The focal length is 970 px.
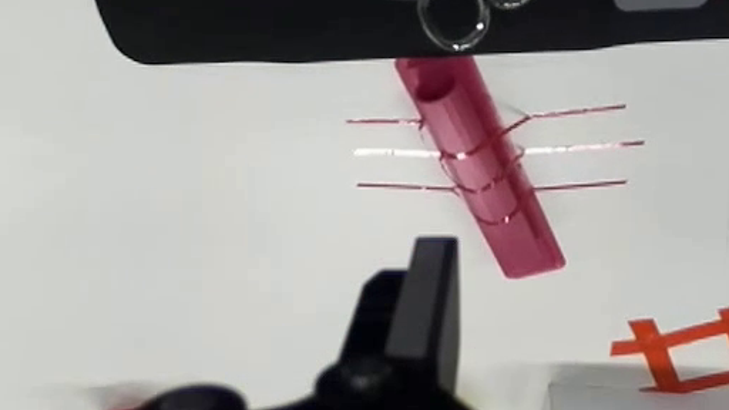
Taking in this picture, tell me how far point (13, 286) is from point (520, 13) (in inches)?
16.28

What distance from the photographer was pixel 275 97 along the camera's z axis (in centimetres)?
57.6

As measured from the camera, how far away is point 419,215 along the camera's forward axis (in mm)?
634

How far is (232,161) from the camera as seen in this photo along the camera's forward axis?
617 mm

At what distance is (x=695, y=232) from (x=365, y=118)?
0.757 ft

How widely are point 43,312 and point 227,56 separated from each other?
0.28 m

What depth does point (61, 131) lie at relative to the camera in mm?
614

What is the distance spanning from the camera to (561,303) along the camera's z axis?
68.5 centimetres

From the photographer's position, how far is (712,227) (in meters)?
0.62

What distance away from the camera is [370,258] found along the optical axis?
0.67 m

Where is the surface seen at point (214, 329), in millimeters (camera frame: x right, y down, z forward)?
(-104, 89, 740)

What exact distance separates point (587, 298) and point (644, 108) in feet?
0.57

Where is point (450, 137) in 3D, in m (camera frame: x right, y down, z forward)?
(0.050, -0.039, 0.551)

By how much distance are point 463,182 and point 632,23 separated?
5.47 inches

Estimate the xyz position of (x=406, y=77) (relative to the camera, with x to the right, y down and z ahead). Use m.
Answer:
(0.025, -0.072, 0.551)

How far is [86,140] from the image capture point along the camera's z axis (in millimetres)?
616

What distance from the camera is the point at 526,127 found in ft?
1.87
